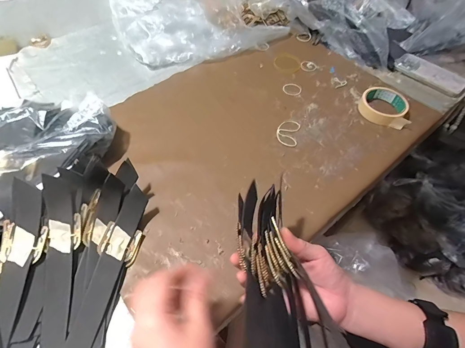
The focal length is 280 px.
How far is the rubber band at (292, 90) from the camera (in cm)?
63.4
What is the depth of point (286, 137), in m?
0.551
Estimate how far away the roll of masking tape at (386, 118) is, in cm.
58.3
